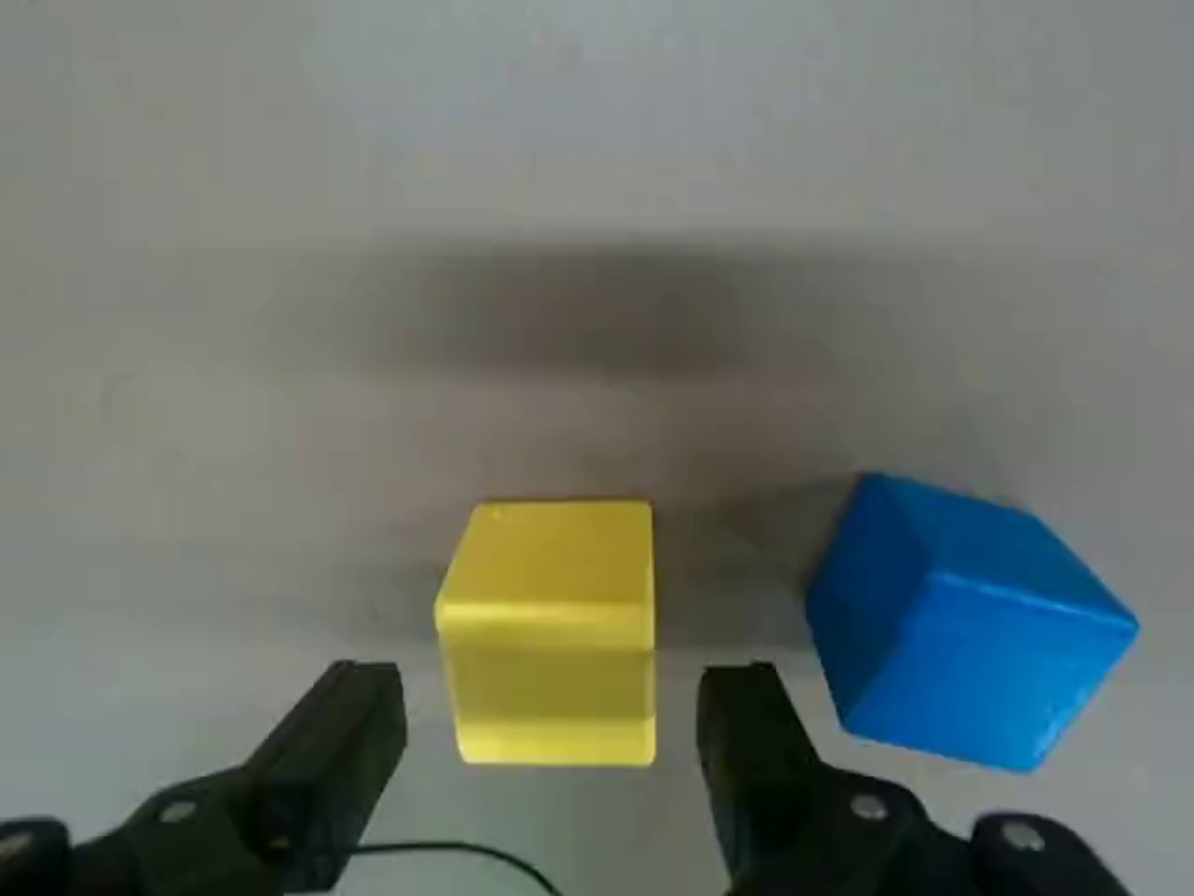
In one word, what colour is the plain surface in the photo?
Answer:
Grey
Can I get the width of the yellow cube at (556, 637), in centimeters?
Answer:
4.8 centimeters
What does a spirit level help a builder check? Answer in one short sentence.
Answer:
It helps check whether a surface is perfectly horizontal or vertical.
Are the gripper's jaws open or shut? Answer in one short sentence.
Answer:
The gripper's jaws are open.
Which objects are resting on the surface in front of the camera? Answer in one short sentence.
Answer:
A yellow cube and a blue cube are resting on the surface.
